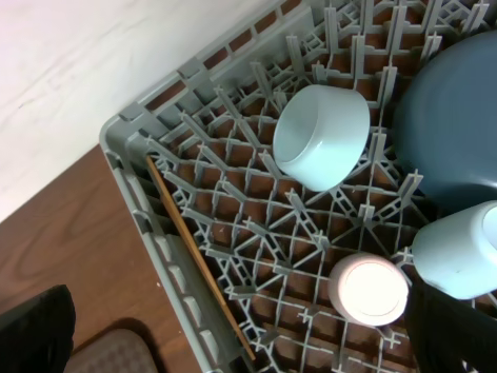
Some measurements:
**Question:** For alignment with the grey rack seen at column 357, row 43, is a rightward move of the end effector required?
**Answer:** Yes

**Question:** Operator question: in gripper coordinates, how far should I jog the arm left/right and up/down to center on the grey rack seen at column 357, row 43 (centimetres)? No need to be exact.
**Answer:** Right by 14 cm; up by 6 cm

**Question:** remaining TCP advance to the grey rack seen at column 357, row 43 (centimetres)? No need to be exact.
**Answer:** About 34 cm

